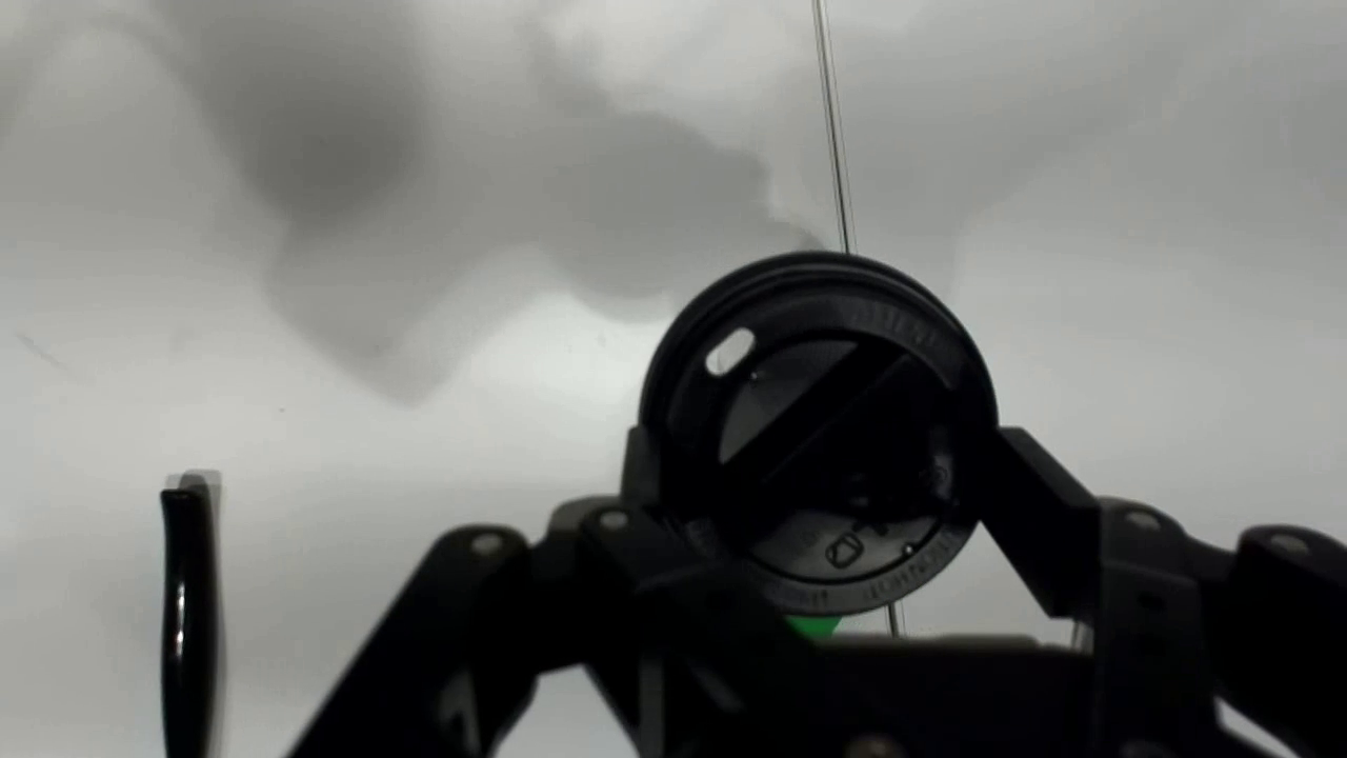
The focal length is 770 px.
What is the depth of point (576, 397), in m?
0.336
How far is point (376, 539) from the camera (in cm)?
33.2
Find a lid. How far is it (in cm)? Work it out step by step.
Pixel: (831, 347)
Endpoints: (677, 318), (969, 535)
Span in pixels = sqrt((969 - 677)^2 + (535 - 318)^2) = 364 px
Physical span: about 7.6 cm
Distance = focal length * physical span / span in pixels = 770 * 7.6 / 364 = 16.1 cm
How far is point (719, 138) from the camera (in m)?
0.324
